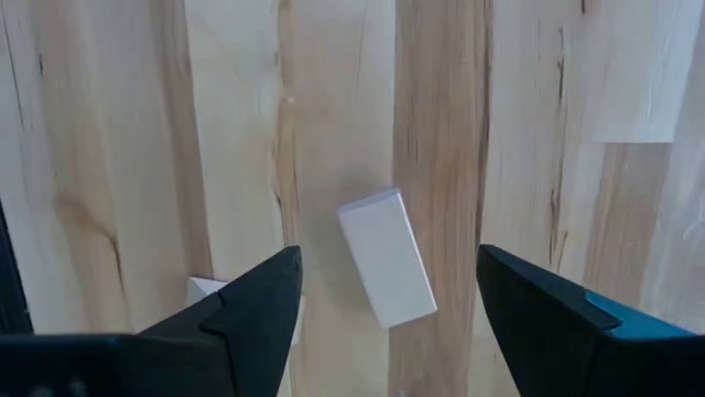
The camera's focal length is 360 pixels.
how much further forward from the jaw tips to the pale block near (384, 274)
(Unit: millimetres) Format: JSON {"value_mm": 46}
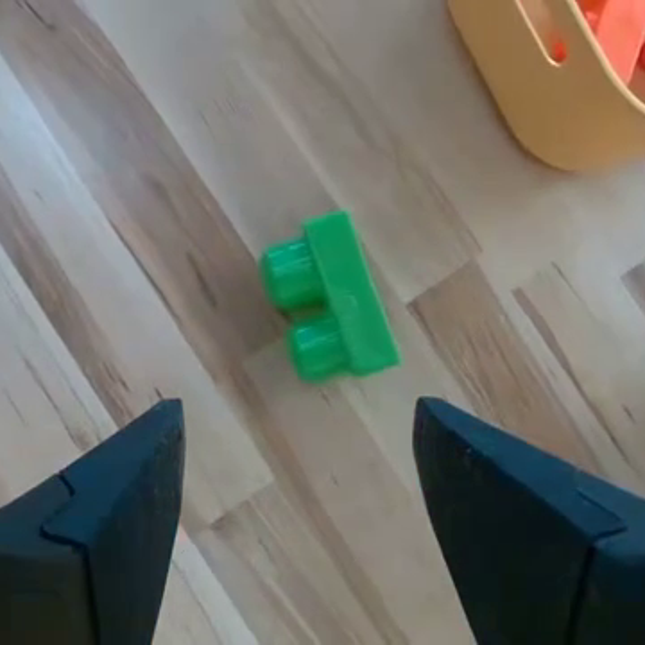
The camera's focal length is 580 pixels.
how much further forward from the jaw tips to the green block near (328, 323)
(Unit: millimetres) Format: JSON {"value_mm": 120}
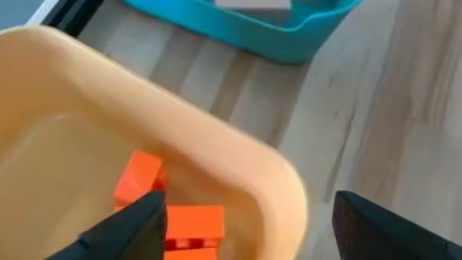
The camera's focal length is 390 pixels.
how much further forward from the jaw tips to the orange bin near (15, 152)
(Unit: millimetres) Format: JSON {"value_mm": 150}
